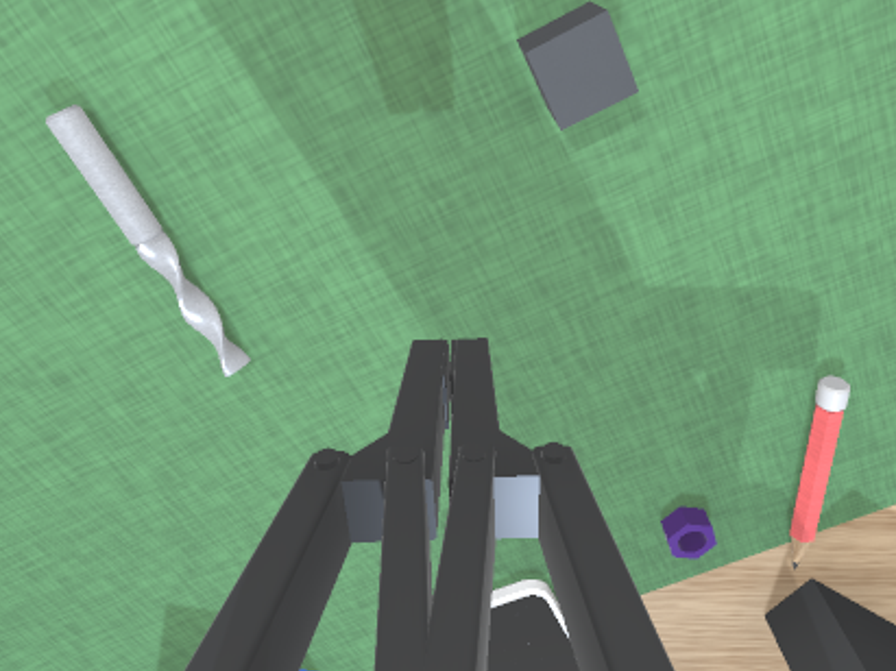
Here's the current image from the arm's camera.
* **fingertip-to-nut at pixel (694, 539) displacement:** right: 100 millimetres, down: 135 millimetres and forward: 68 millimetres
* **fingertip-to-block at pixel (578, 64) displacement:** right: 34 millimetres, up: 68 millimetres and forward: 43 millimetres
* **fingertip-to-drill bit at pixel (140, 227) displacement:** left: 97 millimetres, up: 18 millimetres and forward: 50 millimetres
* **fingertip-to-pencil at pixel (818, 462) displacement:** right: 142 millimetres, down: 89 millimetres and forward: 64 millimetres
